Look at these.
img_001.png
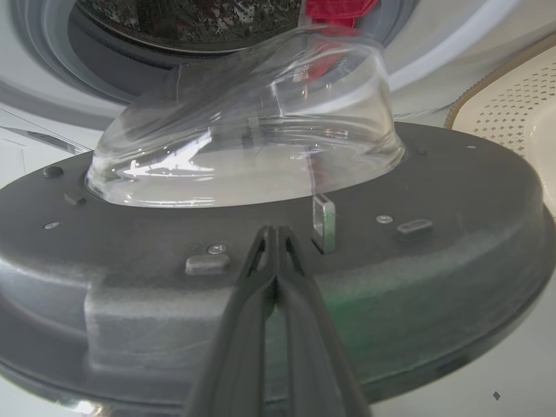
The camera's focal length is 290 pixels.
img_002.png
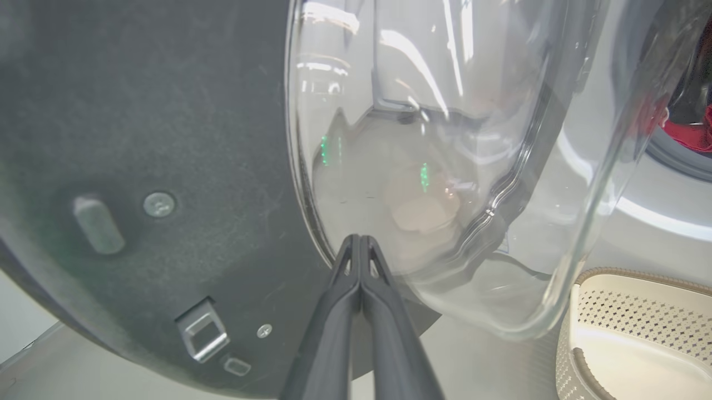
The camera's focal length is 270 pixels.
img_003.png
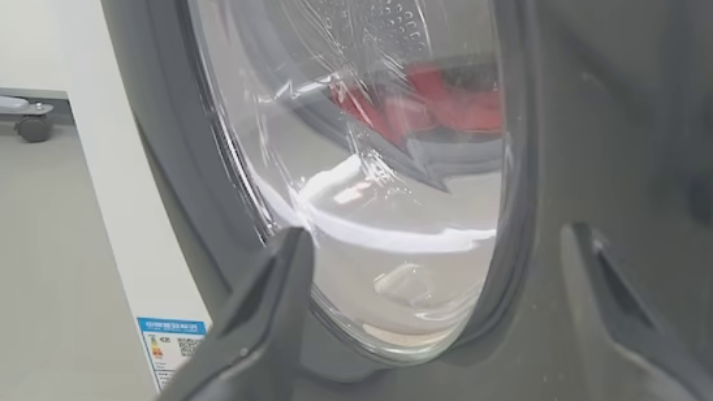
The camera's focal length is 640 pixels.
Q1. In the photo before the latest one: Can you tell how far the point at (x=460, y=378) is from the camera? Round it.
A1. approx. 43 cm

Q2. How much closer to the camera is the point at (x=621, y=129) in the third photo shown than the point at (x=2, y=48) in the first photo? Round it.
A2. 9 cm

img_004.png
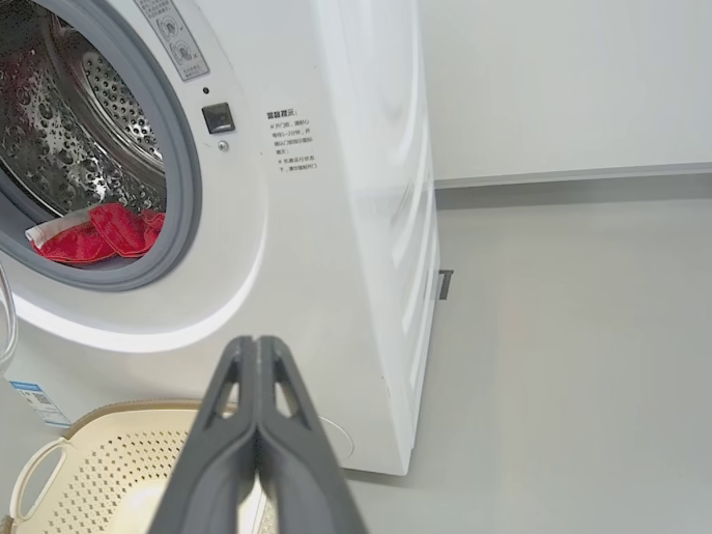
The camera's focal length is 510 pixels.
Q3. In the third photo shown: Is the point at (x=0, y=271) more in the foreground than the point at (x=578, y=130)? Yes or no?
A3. no

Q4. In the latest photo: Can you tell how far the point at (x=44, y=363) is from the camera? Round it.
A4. approx. 57 cm

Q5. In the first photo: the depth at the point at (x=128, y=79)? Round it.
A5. approx. 32 cm

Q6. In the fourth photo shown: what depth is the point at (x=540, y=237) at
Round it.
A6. approx. 95 cm

